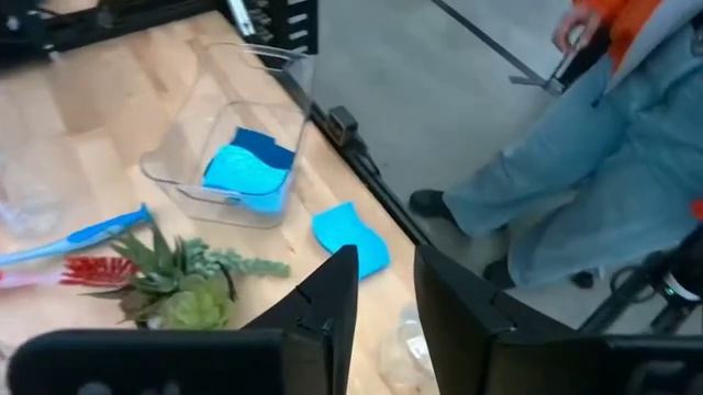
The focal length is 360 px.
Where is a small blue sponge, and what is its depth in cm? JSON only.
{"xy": [341, 229], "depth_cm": 48.7}
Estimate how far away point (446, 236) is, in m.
1.342
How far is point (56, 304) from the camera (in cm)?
41.6
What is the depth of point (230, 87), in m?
0.632
